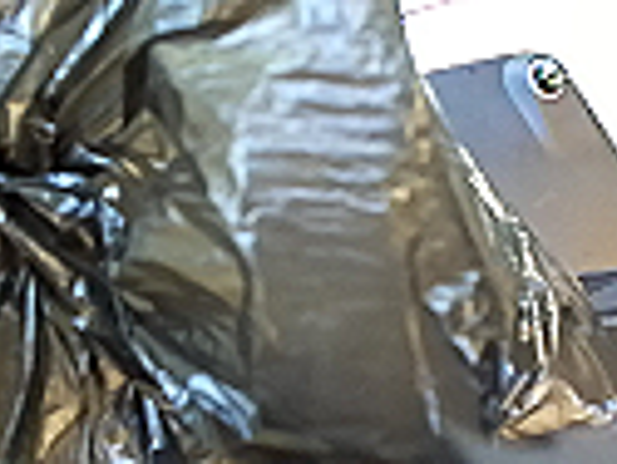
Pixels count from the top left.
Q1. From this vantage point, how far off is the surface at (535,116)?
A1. Around 21.3 inches.

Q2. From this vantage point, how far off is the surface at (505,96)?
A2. Around 21.4 inches.

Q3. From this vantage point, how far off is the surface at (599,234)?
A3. Around 20.6 inches.

